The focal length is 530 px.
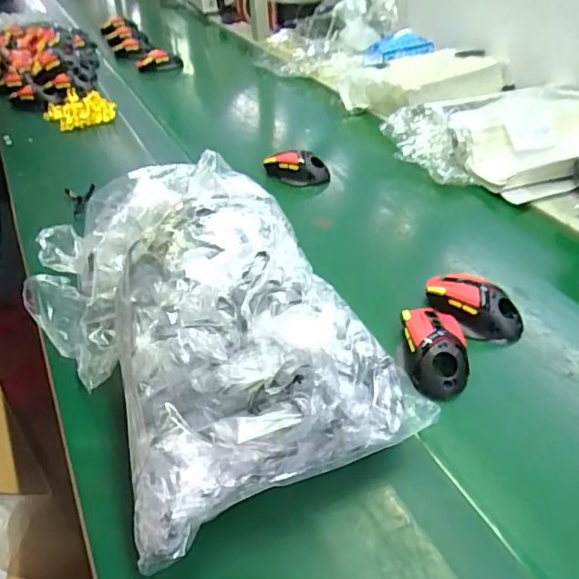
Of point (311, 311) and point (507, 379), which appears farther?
point (507, 379)

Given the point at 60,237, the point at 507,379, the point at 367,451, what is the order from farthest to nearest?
the point at 60,237 > the point at 507,379 > the point at 367,451

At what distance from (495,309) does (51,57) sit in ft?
3.659

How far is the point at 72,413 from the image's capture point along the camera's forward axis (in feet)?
1.833

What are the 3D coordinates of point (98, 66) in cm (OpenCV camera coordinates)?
(-45.6, -53.5, 127.8)

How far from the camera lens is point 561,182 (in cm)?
80.4

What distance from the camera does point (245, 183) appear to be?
0.531 m

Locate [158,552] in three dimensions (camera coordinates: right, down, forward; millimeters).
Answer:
(-97, 193, 383)

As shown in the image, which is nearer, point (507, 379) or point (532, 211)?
point (507, 379)

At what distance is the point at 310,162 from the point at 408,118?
0.605 ft

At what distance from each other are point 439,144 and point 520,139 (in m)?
0.128

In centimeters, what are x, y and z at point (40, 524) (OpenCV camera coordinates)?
(-37.5, 35.4, 78.7)

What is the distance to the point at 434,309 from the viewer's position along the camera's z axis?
2.019ft

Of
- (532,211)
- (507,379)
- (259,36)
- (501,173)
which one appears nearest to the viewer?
(507,379)

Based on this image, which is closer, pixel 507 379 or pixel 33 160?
pixel 507 379

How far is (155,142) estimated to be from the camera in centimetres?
124.1

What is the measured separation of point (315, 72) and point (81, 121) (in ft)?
1.681

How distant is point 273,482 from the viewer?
1.371 feet

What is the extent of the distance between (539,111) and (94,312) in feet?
2.458

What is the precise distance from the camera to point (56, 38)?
4.212 feet

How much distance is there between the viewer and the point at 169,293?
467mm

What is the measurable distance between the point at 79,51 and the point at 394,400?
4.094ft

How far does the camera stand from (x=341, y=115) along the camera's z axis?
3.525 ft
